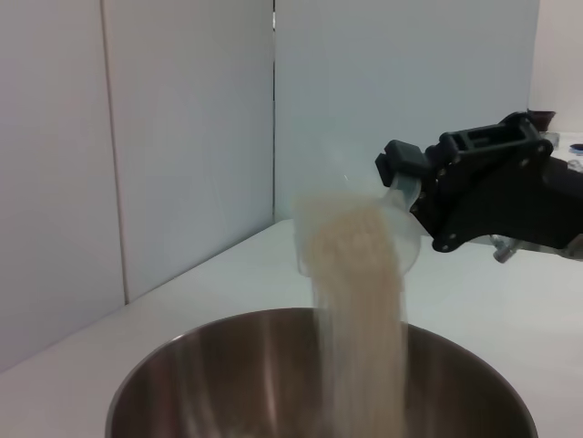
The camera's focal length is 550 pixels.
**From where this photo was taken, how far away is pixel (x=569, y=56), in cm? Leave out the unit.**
230.3

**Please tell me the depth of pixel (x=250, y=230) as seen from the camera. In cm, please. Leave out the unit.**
89.5

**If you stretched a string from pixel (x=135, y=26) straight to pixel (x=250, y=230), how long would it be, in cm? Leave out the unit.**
38.9

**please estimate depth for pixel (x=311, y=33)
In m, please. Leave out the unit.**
0.887

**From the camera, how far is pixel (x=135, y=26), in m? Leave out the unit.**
0.590

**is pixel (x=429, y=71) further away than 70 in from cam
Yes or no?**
no

